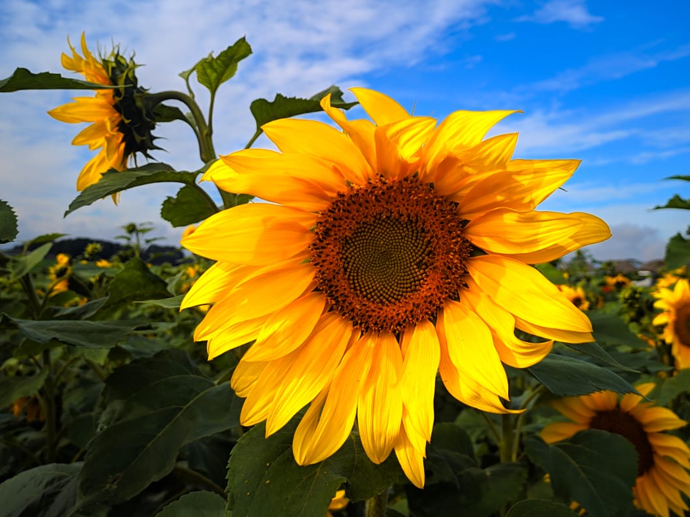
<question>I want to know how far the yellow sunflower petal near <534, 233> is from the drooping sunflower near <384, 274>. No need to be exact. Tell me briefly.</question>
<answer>97 millimetres</answer>
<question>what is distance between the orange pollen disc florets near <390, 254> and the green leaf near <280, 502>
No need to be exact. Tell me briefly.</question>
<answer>Roughly 147 millimetres in a straight line.</answer>
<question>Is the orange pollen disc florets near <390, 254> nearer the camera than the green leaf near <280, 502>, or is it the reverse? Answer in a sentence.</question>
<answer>The green leaf is the nearer one.</answer>
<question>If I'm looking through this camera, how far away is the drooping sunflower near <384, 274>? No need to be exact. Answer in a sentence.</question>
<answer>It's about 485 millimetres away.</answer>
